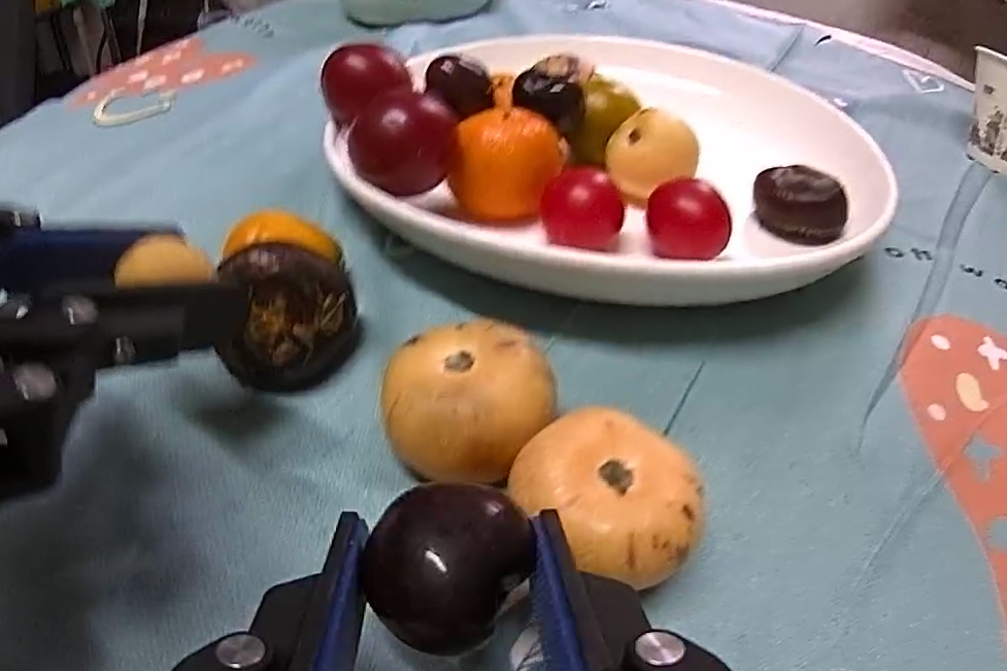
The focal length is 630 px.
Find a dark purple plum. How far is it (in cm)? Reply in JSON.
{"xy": [446, 579], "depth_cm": 10.1}
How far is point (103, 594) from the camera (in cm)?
14.0
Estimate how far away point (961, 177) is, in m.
0.29
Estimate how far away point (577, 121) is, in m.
0.24
